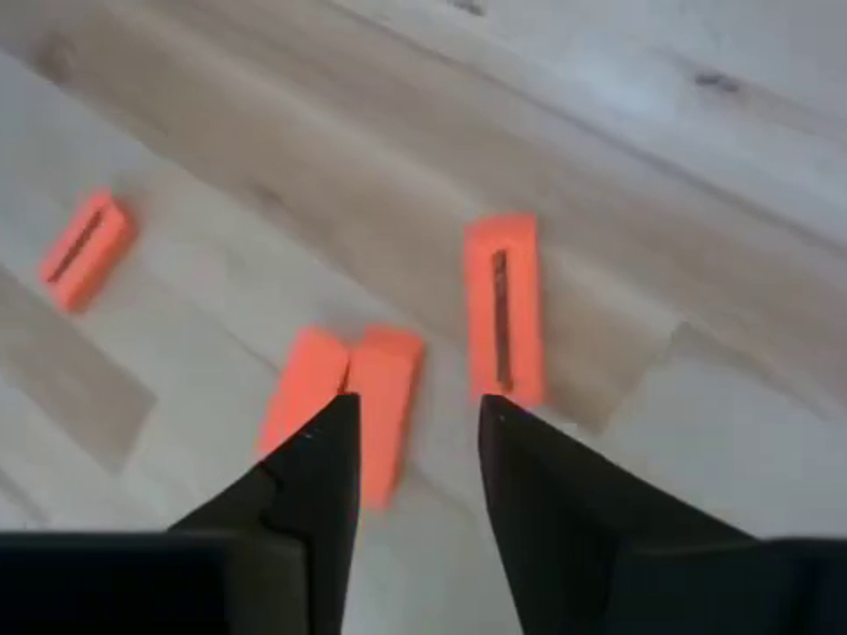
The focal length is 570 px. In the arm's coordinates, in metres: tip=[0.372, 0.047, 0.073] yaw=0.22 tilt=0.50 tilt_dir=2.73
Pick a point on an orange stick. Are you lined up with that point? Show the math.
Orange stick: pixel (500, 239)
Spot straight below the gripper: (494, 364)
Gap right in the picture ≈ 0.000 m
Gap up in the picture ≈ 0.039 m
Picture right, in the arm's axes = (cos(yaw), sin(yaw)) = (cos(0.22), sin(0.22)) = (0.976, 0.218)
Picture up, in the arm's axes = (-sin(yaw), cos(yaw)) = (-0.218, 0.976)
Move = gap right × picture right + gap up × picture up = 0.000 × (0.976, 0.218) + 0.039 × (-0.218, 0.976) = (-0.009, 0.038) m
Goal = tip + move = (0.372, 0.047) + (-0.009, 0.038) = (0.363, 0.085) m
Distance to move = √((-0.009)² + 0.038²) = 0.039 m
Lined up (within 0.02 m)? 0.039 ≥ 0.02, so no
